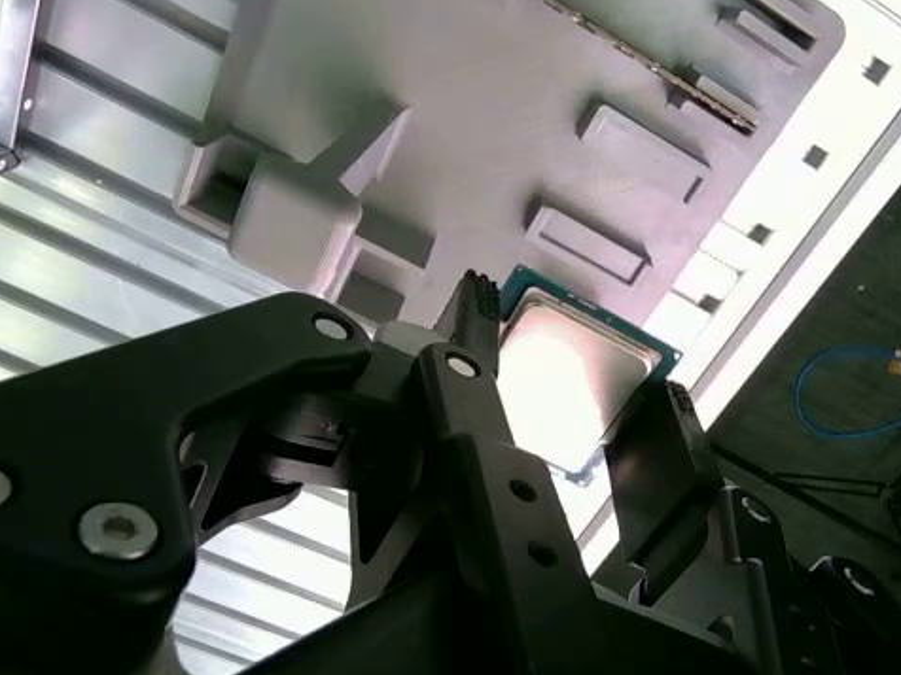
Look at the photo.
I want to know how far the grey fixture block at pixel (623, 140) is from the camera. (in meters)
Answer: 0.310
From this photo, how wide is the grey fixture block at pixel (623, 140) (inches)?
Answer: 0.7
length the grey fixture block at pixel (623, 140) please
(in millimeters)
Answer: 56
